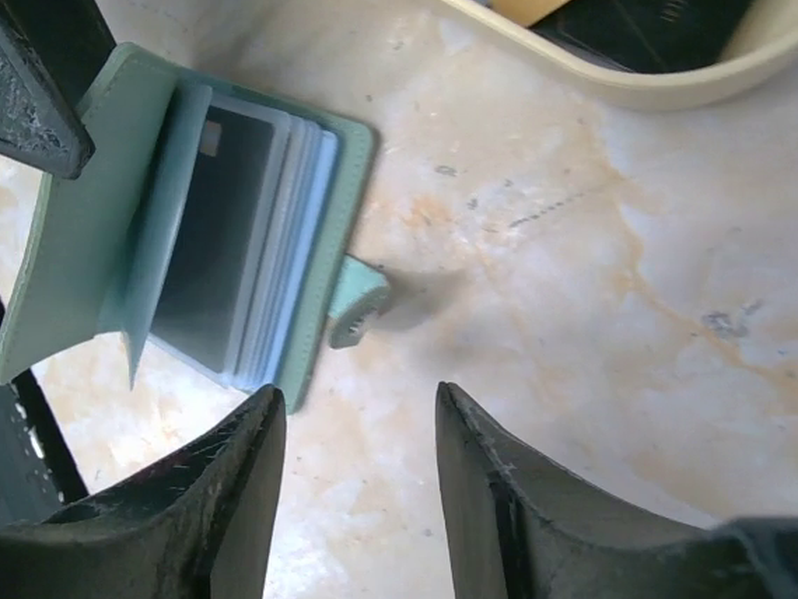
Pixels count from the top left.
**tcp to the holder at (216, 240) along the approach axis, how far
In millimeters, please. Number only.**
71

**how far left or right do the fingers have to go to be in line with the holder at (216, 240)
In millimeters, please. Number only. Count right as positive.**
-50

